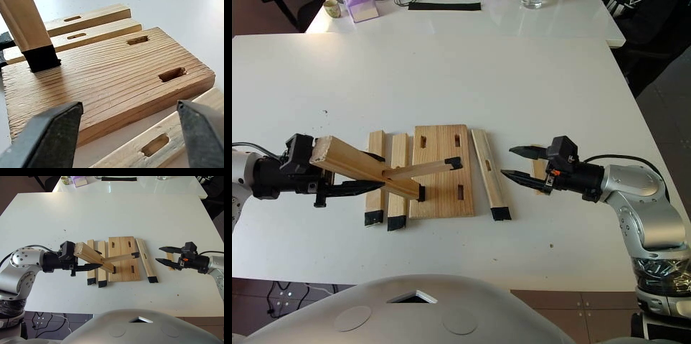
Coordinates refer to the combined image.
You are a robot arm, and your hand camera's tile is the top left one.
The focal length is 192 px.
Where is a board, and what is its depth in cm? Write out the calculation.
Position in the image: (109, 77)
Opposite edges: (8, 115), (204, 64)
Apparent size = √((204 − 8)² + (115 − 64)²) = 203 px
Real size ≈ 20.8 cm
Distance from the camera = focal length × real size ÷ apparent size = 192 × 20.8 ÷ 203 = 19.7 cm
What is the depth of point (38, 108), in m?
0.180
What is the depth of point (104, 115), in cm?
17.5
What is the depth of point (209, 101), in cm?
19.3
